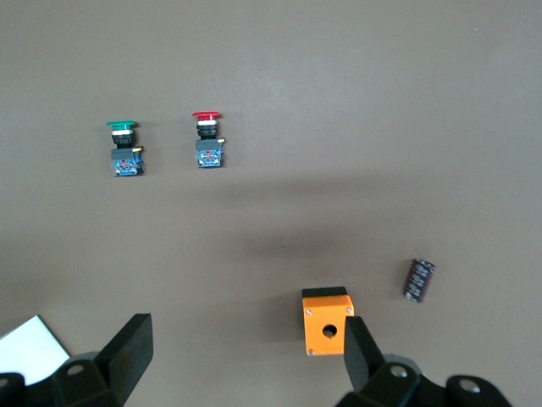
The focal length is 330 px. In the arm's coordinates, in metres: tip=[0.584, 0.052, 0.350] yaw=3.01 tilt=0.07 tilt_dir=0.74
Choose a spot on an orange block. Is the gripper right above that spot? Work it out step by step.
Orange block: pixel (328, 305)
Going straight down, the gripper lands at: (273, 205)
Gap right in the picture ≈ 0.079 m
Gap up in the picture ≈ -0.140 m
Picture right, in the arm's axes = (cos(yaw), sin(yaw)) = (cos(3.01), sin(3.01)) = (-0.991, 0.131)
Picture up, in the arm's axes = (-sin(yaw), cos(yaw)) = (-0.131, -0.991)
Move = gap right * picture right + gap up * picture up = 0.079 * (-0.991, 0.131) + (-0.140) * (-0.131, -0.991) = (-0.060, 0.149) m
Goal = tip + move = (0.584, 0.052) + (-0.060, 0.149) = (0.524, 0.201) m
Distance to move = sqrt((-0.060)^2 + 0.149^2) = 0.161 m
Lined up (within 0.02 m)? 0.161 >= 0.02, so no
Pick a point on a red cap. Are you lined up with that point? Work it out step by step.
Red cap: pixel (201, 116)
Going straight down, the gripper lands at: (273, 205)
Gap right in the picture ≈ -0.097 m
Gap up in the picture ≈ 0.132 m
Picture right, in the arm's axes = (cos(yaw), sin(yaw)) = (cos(3.01), sin(3.01)) = (-0.991, 0.131)
Picture up, in the arm's axes = (-sin(yaw), cos(yaw)) = (-0.131, -0.991)
Move = gap right * picture right + gap up * picture up = -0.097 * (-0.991, 0.131) + 0.132 * (-0.131, -0.991) = (0.079, -0.144) m
Goal = tip + move = (0.584, 0.052) + (0.079, -0.144) = (0.663, -0.092) m
Distance to move = sqrt(0.079^2 + (-0.144)^2) = 0.164 m
Lined up (within 0.02 m)? 0.164 >= 0.02, so no
